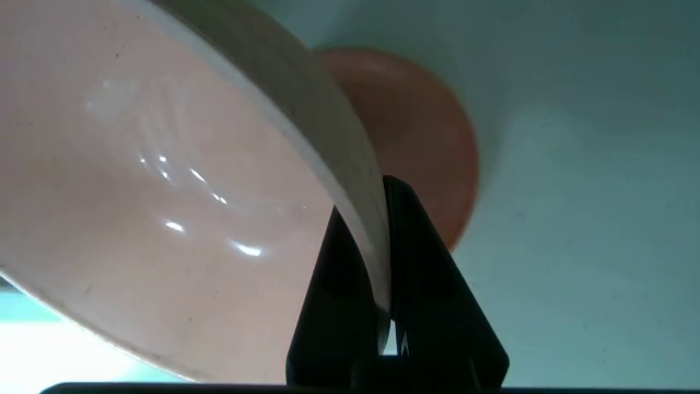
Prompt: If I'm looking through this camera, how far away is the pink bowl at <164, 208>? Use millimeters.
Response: 166 millimeters, roughly.

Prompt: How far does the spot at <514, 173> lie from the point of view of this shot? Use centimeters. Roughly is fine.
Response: The camera is 22 centimeters from the spot at <514, 173>.

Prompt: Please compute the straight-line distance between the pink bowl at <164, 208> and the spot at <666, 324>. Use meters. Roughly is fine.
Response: I'd say 0.25 meters.

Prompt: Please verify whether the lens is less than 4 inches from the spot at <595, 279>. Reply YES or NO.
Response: NO

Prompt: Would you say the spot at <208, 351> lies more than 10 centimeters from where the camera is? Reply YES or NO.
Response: YES

